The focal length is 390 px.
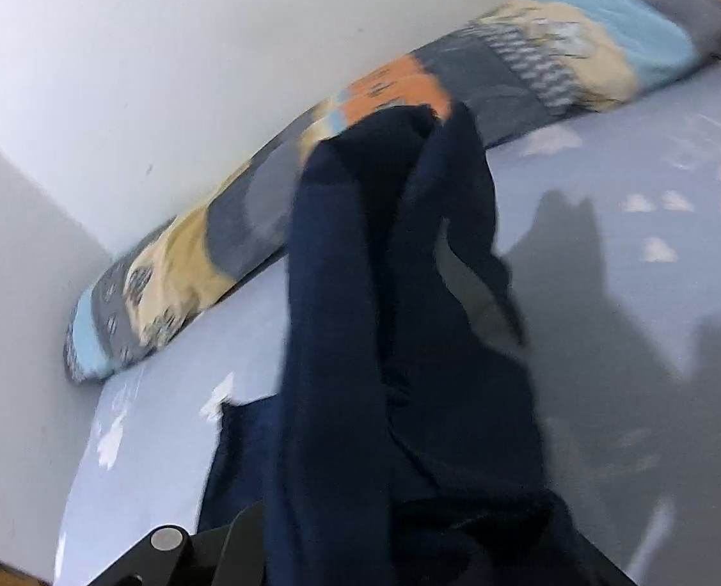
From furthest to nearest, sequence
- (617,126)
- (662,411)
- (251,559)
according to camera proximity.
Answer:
1. (617,126)
2. (662,411)
3. (251,559)

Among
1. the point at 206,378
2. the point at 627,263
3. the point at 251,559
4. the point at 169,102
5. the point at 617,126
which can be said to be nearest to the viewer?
the point at 251,559

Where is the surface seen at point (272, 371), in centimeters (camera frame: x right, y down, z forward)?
(-11.2, 10.0, 48.9)

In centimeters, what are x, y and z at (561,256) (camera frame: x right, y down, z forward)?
(19.5, -3.8, 34.6)

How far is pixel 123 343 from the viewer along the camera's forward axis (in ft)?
2.411

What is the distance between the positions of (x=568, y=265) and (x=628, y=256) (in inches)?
2.42

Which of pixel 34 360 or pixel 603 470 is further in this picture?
pixel 34 360

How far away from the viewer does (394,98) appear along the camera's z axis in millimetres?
553

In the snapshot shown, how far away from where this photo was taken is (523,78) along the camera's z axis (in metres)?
0.444

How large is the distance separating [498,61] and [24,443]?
118.2 centimetres

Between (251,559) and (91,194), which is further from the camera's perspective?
(91,194)

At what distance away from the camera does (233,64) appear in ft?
2.833

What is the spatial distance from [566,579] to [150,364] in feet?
2.795

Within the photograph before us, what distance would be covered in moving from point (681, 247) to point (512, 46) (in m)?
0.360

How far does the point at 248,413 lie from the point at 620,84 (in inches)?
25.74

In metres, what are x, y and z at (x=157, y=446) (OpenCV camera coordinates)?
(-0.328, 0.243, 0.537)

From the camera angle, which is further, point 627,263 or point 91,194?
point 91,194

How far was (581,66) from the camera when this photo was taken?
415 mm

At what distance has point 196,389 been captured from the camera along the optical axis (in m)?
0.573

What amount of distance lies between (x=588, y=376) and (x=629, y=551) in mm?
137

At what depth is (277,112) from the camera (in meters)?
0.970

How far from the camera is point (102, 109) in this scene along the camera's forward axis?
33.61 inches

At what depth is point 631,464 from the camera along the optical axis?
0.648 feet
